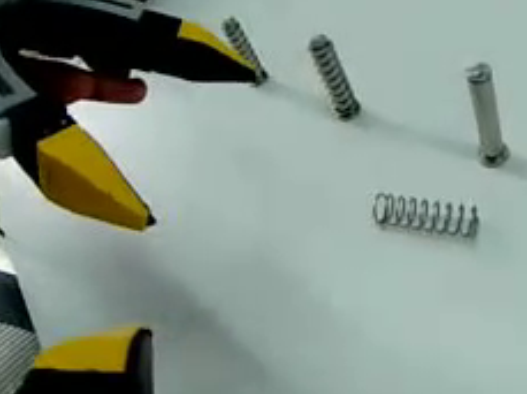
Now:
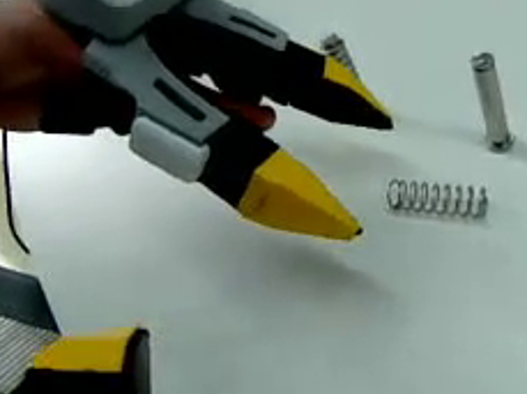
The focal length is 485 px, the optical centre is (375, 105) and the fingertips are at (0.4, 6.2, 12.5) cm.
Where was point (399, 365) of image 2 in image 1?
[393, 374]
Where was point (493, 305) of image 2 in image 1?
[483, 325]
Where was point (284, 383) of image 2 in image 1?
[280, 387]
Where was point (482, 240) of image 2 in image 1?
[472, 254]
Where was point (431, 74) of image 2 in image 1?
[426, 82]
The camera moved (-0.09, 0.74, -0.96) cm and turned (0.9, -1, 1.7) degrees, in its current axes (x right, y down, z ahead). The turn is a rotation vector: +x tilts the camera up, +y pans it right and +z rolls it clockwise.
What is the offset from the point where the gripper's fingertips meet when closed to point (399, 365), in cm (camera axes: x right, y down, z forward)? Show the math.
Same point in image 1: (393, 374)
Lens distortion: too large to triangulate
Depth by eye ≈ 18.6 cm
Right of the camera ≈ 1.0 cm
Down from the camera ≈ 11.1 cm
From the fingertips = (right, down, depth) - fingertips = (1.0, 11.1, 18.6) - (0.4, 6.2, 12.5) = (0.6, 4.9, 6.1) cm
Between the fingers? no
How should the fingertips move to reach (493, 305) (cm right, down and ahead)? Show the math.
Same point in image 1: (483, 325)
Lens distortion: too large to triangulate
Depth by eye ≈ 19.3 cm
Right of the camera ≈ 5.1 cm
Down from the camera ≈ 8.6 cm
From the fingertips = (right, down, depth) - fingertips = (5.1, 8.6, 19.3) - (0.4, 6.2, 12.5) = (4.7, 2.4, 6.8) cm
Between the fingers? no
